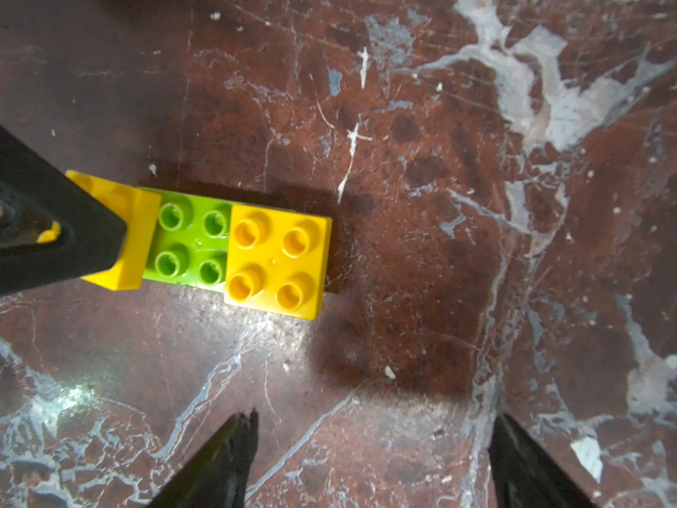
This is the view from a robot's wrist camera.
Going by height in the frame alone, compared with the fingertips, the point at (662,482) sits lower.
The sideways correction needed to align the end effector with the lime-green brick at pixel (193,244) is 6.2 cm left.
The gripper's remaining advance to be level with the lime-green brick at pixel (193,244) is 3.8 cm.
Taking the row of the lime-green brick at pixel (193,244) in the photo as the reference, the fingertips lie below it.
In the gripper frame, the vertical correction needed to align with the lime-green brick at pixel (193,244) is 3.5 cm up.
